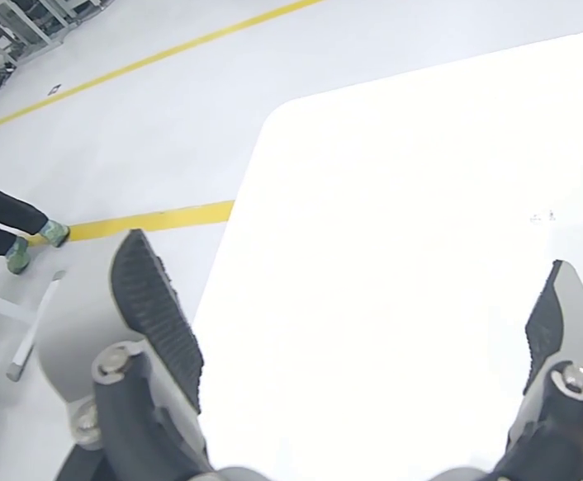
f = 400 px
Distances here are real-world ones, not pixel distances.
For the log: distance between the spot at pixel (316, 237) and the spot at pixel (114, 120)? 2.40 m
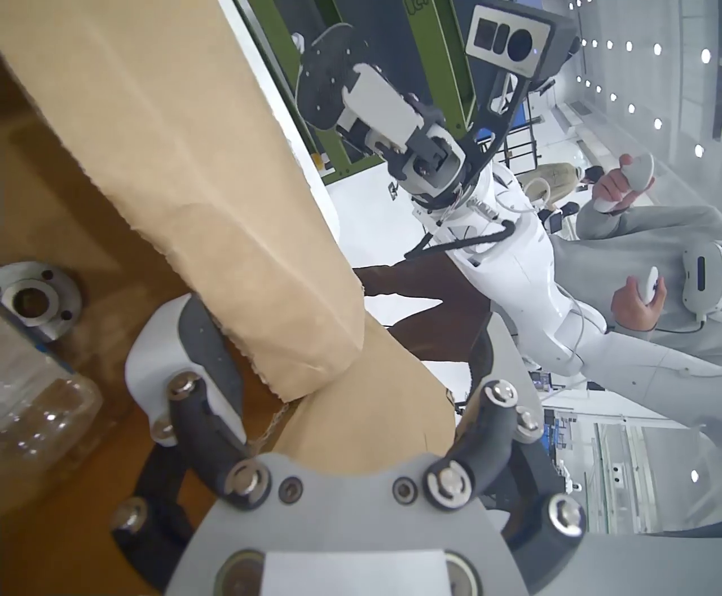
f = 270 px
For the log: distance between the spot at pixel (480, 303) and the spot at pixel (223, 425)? 0.78 m
